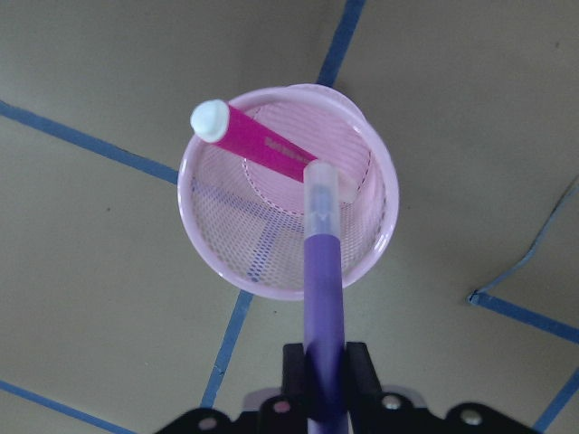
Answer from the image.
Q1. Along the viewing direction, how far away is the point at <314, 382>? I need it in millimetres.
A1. 139 mm

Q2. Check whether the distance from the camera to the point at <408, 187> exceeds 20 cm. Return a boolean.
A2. true

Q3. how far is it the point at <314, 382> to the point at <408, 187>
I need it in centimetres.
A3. 14.9 cm

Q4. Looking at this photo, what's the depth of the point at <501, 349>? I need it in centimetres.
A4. 28.7 cm

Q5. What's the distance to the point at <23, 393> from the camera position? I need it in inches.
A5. 14.1 in

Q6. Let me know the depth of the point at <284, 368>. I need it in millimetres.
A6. 137 mm

